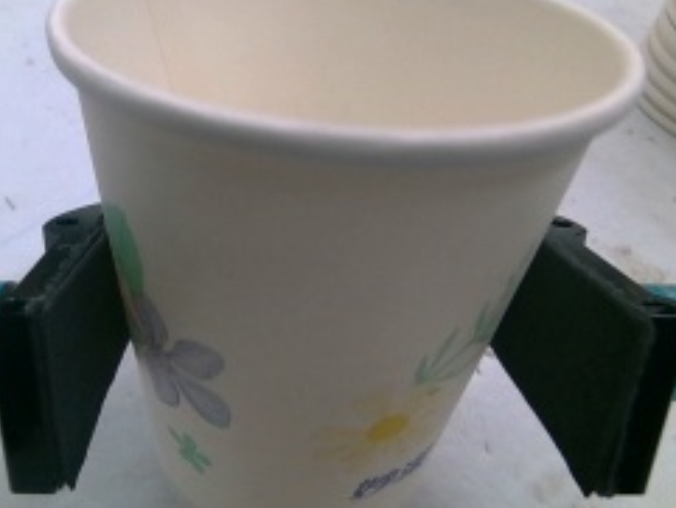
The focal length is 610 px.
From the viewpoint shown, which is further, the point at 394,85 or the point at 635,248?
the point at 635,248

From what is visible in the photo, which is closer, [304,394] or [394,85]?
[304,394]

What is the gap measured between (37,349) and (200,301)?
0.066ft

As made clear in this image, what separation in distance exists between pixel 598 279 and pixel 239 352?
46 millimetres

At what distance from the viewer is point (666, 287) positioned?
84 millimetres

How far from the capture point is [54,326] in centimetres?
6.7

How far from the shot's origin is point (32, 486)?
0.241 ft

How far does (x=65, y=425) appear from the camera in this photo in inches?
2.81

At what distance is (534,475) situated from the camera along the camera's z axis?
13.2 centimetres

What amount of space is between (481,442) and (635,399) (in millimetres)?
63

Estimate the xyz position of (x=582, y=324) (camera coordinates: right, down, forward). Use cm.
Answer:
(3.0, 0.9, 8.2)

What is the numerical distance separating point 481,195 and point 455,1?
46 mm

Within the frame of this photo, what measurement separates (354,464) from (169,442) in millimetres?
28

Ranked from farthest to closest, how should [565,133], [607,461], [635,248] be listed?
[635,248] → [607,461] → [565,133]

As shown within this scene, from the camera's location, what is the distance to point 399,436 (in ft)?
0.27

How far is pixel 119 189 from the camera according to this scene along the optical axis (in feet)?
0.21

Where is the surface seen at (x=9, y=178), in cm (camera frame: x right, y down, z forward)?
(-9.6, -2.2, 16.6)

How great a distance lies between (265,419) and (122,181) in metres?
0.03

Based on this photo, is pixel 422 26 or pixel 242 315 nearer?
pixel 242 315

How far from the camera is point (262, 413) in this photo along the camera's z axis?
0.07m

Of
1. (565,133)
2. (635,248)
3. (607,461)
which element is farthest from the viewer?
(635,248)

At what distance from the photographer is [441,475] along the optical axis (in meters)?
0.13

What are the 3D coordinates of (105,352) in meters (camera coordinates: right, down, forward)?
(-0.032, 0.014, 0.081)
